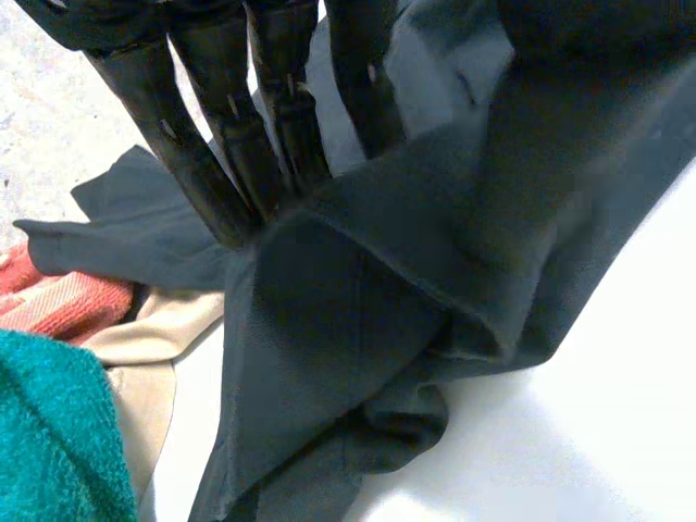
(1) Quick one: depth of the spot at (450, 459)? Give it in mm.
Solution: About 146 millimetres.
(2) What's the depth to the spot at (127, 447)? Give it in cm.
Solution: Estimated at 20.7 centimetres.
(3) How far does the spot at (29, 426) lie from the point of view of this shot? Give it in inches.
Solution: Somewhere near 6.8 inches.
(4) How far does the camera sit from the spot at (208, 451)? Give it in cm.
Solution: Somewhere near 19.9 centimetres.
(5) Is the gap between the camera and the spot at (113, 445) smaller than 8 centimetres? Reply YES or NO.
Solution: NO
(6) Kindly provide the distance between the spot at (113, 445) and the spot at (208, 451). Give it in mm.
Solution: Best guess: 41 millimetres.
